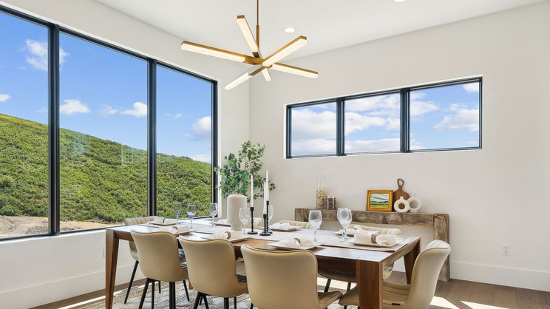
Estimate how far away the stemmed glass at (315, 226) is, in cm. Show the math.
Opposite edges: (314, 210), (314, 242)
True size ≈ 22.4 cm
Size in the image = 242 - 210 = 32 px
Focal length ≈ 370 px
Depth = focal length × true size / size in the image = 370 × 22.4 / 32 = 259.0 cm
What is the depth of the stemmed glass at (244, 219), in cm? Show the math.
Opposite edges: (244, 207), (243, 232)
True size ≈ 20.3 cm
Size in the image = √((244 - 243)² + (232 - 207)²) = 25 px
Depth = focal length × true size / size in the image = 370 × 20.3 / 25 = 300.4 cm
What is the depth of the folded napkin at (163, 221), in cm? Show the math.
Opposite edges: (153, 219), (177, 222)
True size ≈ 21.3 cm
Size in the image = √((177 - 153)² + (222 - 219)²) = 24 px
Depth = focal length × true size / size in the image = 370 × 21.3 / 24 = 328.4 cm
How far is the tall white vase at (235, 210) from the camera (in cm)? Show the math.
Opposite edges: (237, 194), (237, 231)
True size ≈ 29.6 cm
Size in the image = 231 - 194 = 37 px
Depth = focal length × true size / size in the image = 370 × 29.6 / 37 = 296.0 cm
